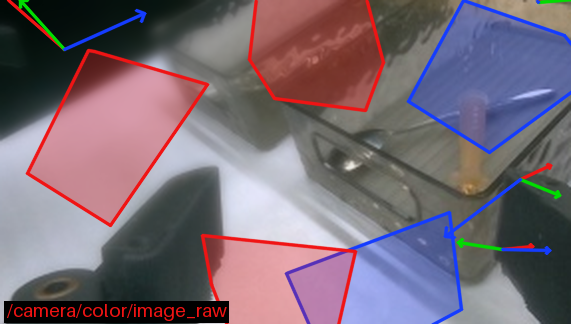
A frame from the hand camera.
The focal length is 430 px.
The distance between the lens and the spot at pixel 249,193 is 33.5 cm.
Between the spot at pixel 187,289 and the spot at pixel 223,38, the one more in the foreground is the spot at pixel 187,289.
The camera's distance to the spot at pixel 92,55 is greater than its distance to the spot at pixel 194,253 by 55.7 cm.
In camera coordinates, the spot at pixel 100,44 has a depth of 63.6 cm.
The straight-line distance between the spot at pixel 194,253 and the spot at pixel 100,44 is 63.5 cm.
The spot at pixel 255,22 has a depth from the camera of 47.9 cm.
